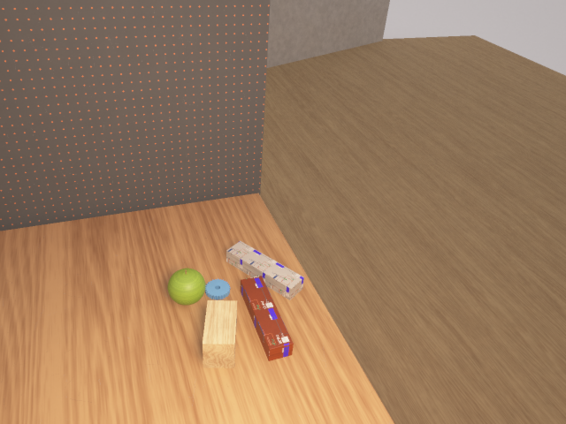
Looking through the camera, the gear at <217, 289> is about 104 cm away.
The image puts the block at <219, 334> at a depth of 86 cm.
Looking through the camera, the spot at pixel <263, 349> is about 92 cm away.
